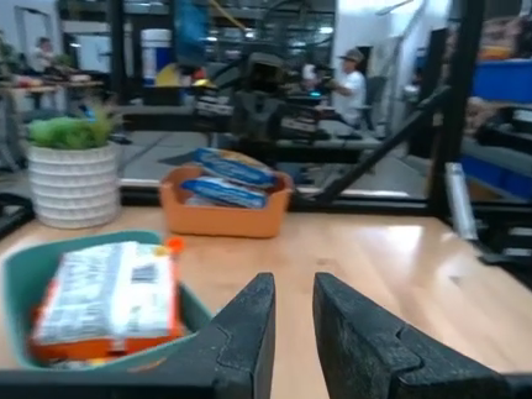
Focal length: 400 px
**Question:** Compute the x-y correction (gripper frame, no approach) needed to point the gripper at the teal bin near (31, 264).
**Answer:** left by 8.7 inches and down by 4.1 inches

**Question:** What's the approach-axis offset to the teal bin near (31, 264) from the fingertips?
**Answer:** 9.3 inches

